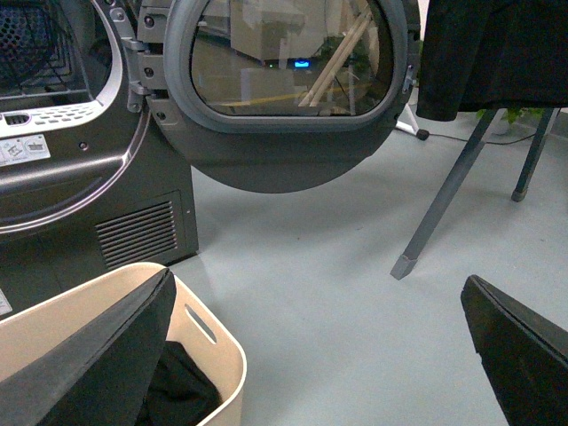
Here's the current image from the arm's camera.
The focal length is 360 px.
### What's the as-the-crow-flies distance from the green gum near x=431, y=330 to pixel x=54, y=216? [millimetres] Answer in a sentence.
The camera can't see the green gum from here.

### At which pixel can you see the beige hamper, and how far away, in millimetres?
x=54, y=314, 467 millimetres

